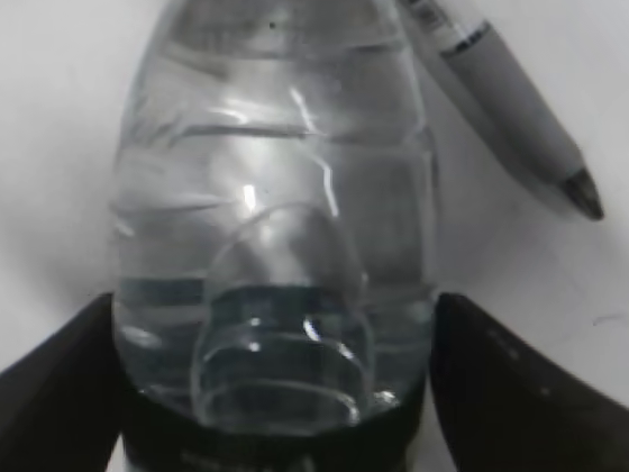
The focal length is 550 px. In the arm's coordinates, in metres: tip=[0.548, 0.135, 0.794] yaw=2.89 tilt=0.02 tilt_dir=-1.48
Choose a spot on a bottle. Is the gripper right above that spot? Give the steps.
Bottle: at (275, 194)
Spot straight below the gripper: (280, 329)
Error right in the picture ~ -0.001 m
Error up in the picture ~ 0.029 m
Picture right, in the arm's axes = (cos(yaw), sin(yaw)) = (cos(2.89), sin(2.89)) = (-0.969, 0.249)
Picture up, in the arm's axes = (-sin(yaw), cos(yaw)) = (-0.249, -0.969)
Move = error right * picture right + error up * picture up = -0.001 * (-0.969, 0.249) + 0.029 * (-0.249, -0.969) = (-0.006, -0.028) m
Target = tip + move = (0.548, 0.135) + (-0.006, -0.028) = (0.542, 0.107) m
Distance to move = sqrt((-0.006)**2 + (-0.028)**2) = 0.029 m
Lined up (within 0.02 m)? 0.029 >= 0.02, so no
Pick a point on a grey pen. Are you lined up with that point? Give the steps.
Grey pen: at (477, 56)
Spot straight below the gripper: (280, 329)
Error right in the picture ~ 0.041 m
Error up in the picture ~ 0.056 m
Picture right, in the arm's axes = (cos(yaw), sin(yaw)) = (cos(2.89), sin(2.89)) = (-0.969, 0.249)
Picture up, in the arm's axes = (-sin(yaw), cos(yaw)) = (-0.249, -0.969)
Move = error right * picture right + error up * picture up = 0.041 * (-0.969, 0.249) + 0.056 * (-0.249, -0.969) = (-0.054, -0.044) m
Target = tip + move = (0.548, 0.135) + (-0.054, -0.044) = (0.494, 0.091) m
Distance to move = sqrt((-0.054)**2 + (-0.044)**2) = 0.070 m
Lined up (within 0.02 m)? 0.070 >= 0.02, so no
